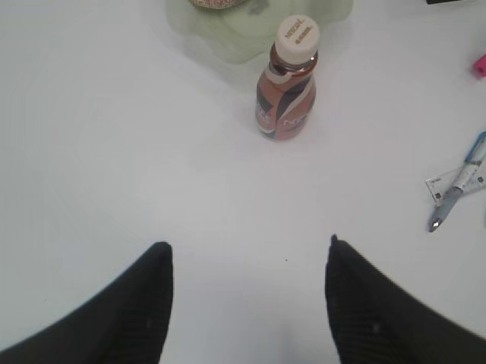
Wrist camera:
Distance from the jaw tips to the white pen along the approach axis? No need to be exact. 282 millimetres
Does the white pen appear on the left or right relative to the tool tip? right
